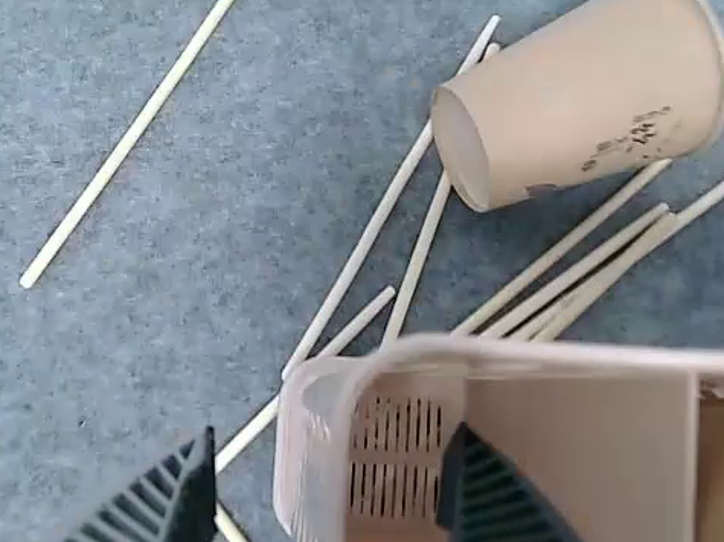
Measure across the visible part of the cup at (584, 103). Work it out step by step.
Actual size ≈ 6.1 cm
Edges: (555, 20), (609, 172)
Size in the image = √((609 − 555)² + (172 − 20)²) = 161 px
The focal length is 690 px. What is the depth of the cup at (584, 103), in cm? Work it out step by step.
Depth = focal length × actual size ÷ size in the image = 690 × 6.1 ÷ 161 = 26.1 cm
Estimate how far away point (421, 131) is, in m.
0.31
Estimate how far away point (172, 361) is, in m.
0.30
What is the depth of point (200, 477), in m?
0.12
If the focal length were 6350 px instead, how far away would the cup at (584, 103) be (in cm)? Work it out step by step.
Depth = focal length × actual size ÷ size in the image = 6350 × 6.1 ÷ 161 = 240.6 cm
